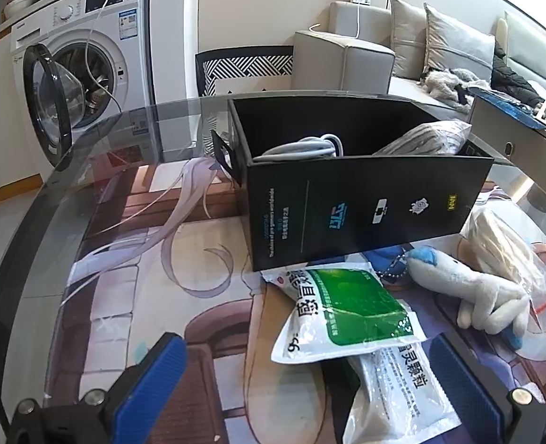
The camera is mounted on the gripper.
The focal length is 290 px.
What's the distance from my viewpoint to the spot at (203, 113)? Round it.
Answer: Around 17 in
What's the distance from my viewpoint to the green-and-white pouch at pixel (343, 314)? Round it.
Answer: Around 5 in
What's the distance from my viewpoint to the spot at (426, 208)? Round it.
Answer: Around 7 in
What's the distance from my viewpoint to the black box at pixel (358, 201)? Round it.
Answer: Around 6 in
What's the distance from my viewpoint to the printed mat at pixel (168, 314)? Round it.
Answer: Around 6 in
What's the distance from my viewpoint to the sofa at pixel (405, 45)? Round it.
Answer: Around 46 in
